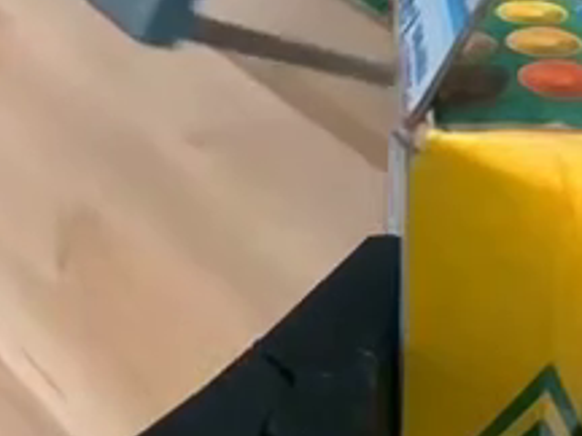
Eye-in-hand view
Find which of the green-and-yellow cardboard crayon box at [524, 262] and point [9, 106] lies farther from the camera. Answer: Point [9, 106].
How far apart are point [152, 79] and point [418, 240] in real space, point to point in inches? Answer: 12.2 in.
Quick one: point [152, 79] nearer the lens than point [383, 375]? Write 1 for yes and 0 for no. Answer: 0
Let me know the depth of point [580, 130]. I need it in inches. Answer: 2.6 in.
